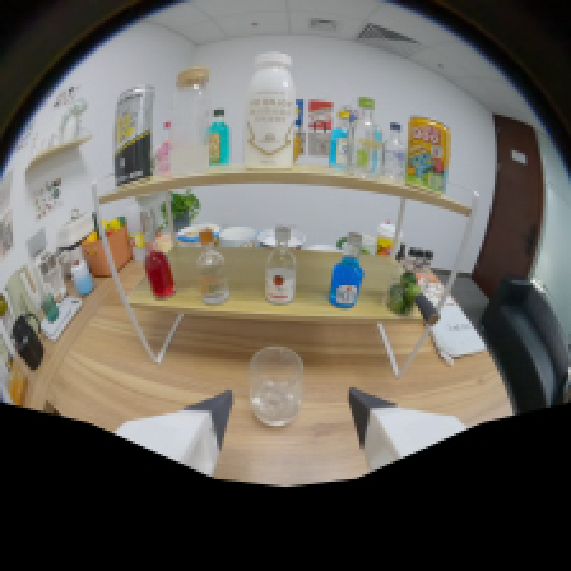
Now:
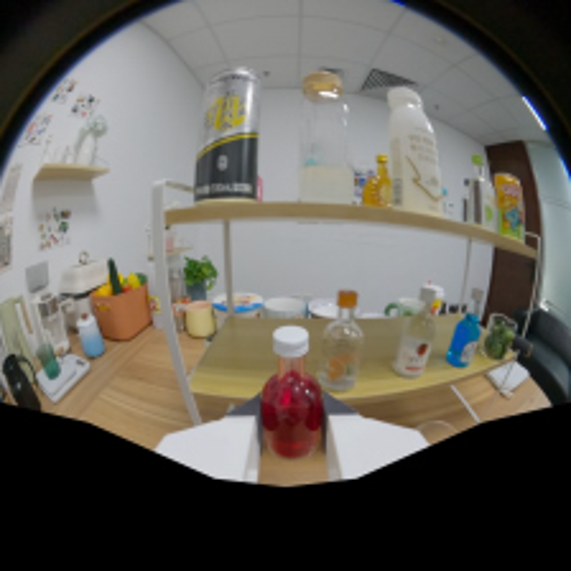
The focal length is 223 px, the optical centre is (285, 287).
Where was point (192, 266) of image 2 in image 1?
[176, 200]
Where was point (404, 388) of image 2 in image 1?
[264, 311]
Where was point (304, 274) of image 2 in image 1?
[289, 202]
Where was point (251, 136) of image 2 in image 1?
[139, 138]
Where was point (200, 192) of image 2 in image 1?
[115, 181]
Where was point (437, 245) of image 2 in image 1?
hidden
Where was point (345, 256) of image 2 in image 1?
[331, 187]
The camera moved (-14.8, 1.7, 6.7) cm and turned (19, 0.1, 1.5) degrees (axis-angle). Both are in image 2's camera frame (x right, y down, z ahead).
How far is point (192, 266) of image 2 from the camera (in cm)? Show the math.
In image 1: (176, 200)
Lens distortion: too large to triangulate
Depth ~ 132.1 cm
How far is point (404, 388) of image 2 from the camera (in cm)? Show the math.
In image 1: (264, 311)
Lens distortion: too large to triangulate
Depth ~ 19.0 cm
